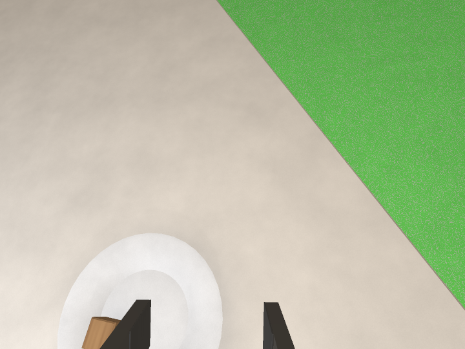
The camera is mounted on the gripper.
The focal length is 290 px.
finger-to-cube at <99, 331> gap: 0.16 meters
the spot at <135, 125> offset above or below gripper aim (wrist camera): Up by 0.13 meters
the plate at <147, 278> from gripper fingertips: 0.16 meters
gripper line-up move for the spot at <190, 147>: Left by 0.04 meters; up by 0.10 meters
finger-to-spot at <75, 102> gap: 0.38 meters
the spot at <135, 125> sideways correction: Left by 0.11 meters
